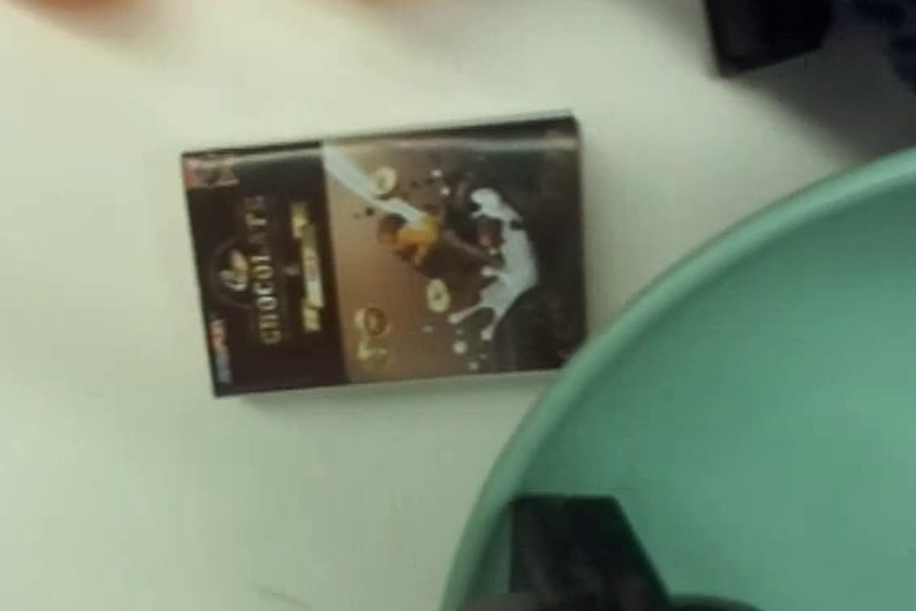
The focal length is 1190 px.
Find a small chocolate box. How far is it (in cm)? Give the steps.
Pixel: (386, 256)
Opposite edges: (195, 278), (582, 240)
Size in the image = sqrt((582 - 195)^2 + (278 - 240)^2) = 389 px
Real size ≈ 7.4 cm
Distance = focal length * real size / size in the image = 1190 * 7.4 / 389 = 22.6 cm
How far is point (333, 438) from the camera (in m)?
0.26
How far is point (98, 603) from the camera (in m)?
0.27
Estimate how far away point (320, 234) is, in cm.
22.5
